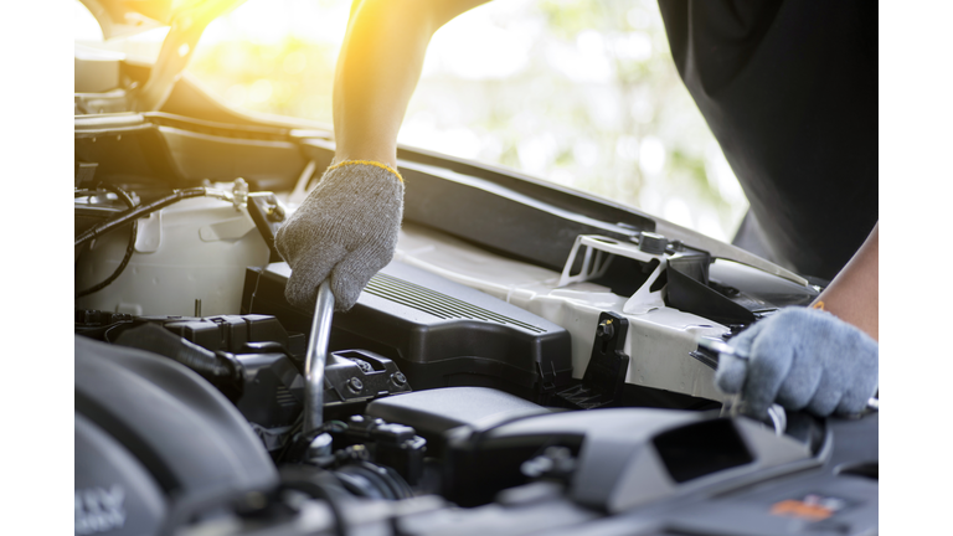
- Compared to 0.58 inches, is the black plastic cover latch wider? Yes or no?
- yes
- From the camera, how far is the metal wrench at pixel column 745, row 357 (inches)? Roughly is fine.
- It's 28 inches away.
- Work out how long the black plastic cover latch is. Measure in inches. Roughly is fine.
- Roughly 3 inches at its longest.
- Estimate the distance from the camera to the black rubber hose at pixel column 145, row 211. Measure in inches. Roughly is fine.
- Its depth is about 40 inches.
